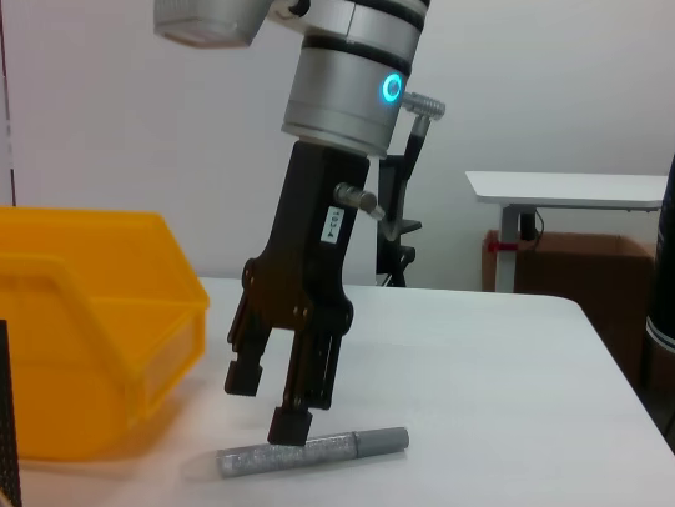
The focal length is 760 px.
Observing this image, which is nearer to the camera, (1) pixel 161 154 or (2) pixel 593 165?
(1) pixel 161 154

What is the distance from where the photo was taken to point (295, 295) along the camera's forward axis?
364 mm

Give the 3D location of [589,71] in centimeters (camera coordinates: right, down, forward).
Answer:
(85.3, -61.7, 262.6)

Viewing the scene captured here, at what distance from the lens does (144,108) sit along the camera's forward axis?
808 millimetres

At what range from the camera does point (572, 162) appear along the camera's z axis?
270.0cm

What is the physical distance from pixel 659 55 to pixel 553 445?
8.083 ft

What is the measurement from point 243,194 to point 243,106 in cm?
9.3

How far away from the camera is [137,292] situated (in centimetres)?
51.7

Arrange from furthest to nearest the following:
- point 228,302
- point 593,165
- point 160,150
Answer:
point 593,165 → point 160,150 → point 228,302

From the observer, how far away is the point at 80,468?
41.5 centimetres

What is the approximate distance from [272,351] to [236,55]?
1.134 feet

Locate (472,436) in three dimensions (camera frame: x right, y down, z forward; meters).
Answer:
(0.081, 0.111, 0.463)

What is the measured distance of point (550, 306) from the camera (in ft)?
2.39

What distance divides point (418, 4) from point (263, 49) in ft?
1.49

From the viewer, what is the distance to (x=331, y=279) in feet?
1.21

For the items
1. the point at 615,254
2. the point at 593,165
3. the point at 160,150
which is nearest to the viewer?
the point at 160,150

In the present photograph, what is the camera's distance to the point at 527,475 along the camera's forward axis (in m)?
0.42

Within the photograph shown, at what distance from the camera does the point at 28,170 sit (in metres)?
0.83

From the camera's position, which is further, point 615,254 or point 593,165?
point 593,165

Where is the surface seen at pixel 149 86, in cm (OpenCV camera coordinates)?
(-19.9, -17.7, 80.3)

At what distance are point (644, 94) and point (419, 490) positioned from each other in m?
2.52

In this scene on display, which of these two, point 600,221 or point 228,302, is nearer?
point 228,302

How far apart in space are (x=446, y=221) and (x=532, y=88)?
54.7cm
